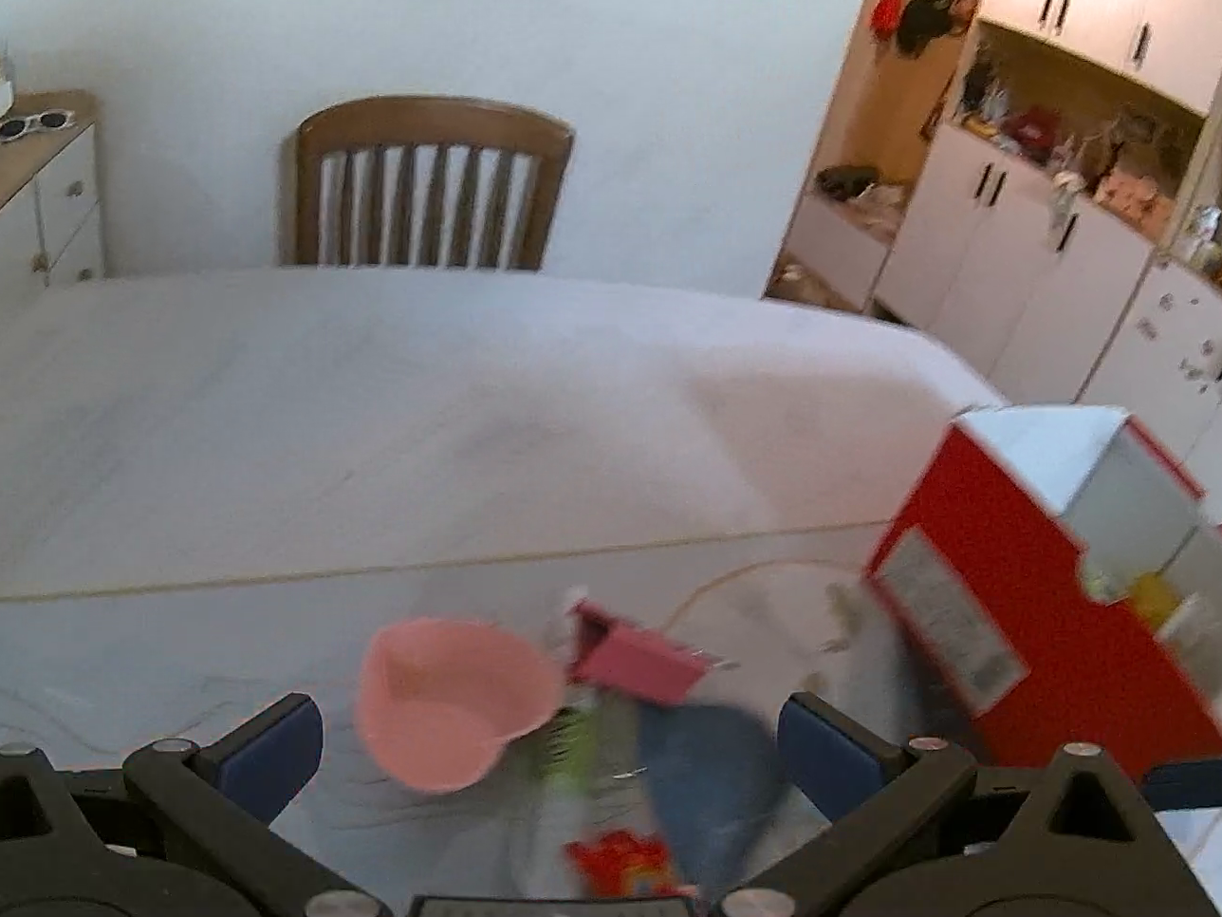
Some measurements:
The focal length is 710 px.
The pink heart-shaped bowl is approximately 6.6 cm in width.
By my estimate, the pink heart-shaped bowl is 26.1 cm from the camera.
